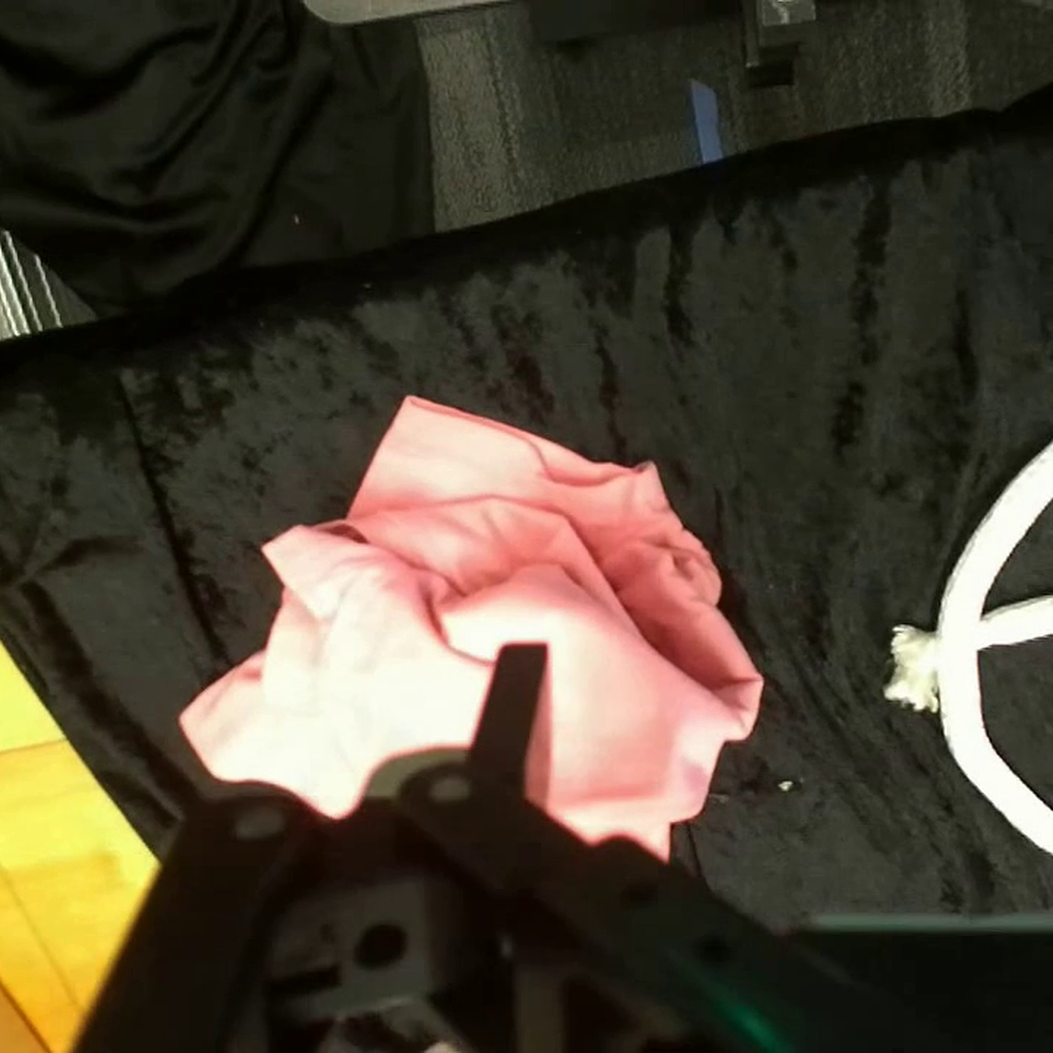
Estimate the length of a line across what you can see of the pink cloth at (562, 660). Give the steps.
True span ≈ 16.2 cm
Edge pixels: (283, 581), (755, 715)
Span in the image = √((755 - 283)² + (715 - 581)²) = 491 px
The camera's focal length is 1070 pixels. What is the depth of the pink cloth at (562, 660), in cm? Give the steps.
Depth = focal length × true span / span in the image = 1070 × 16.2 / 491 = 35.3 cm
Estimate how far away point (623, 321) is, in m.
0.367
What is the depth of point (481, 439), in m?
0.381
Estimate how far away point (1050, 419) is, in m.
0.366
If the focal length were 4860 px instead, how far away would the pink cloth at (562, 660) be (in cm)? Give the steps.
Depth = focal length × true span / span in the image = 4860 × 16.2 / 491 = 160.4 cm
